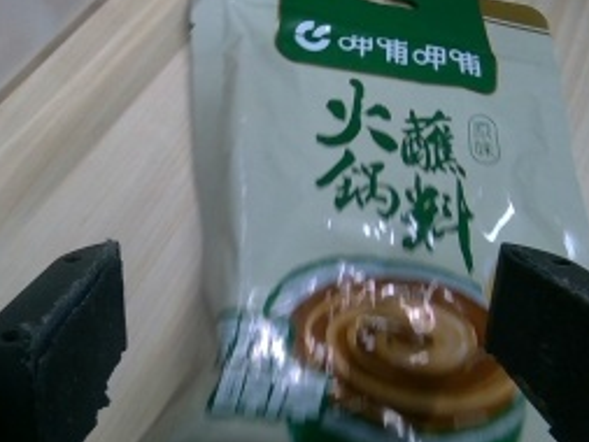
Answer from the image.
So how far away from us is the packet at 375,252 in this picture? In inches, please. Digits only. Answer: 5.0
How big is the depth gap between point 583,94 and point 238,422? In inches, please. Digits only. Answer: 3.1
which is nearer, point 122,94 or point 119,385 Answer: point 119,385
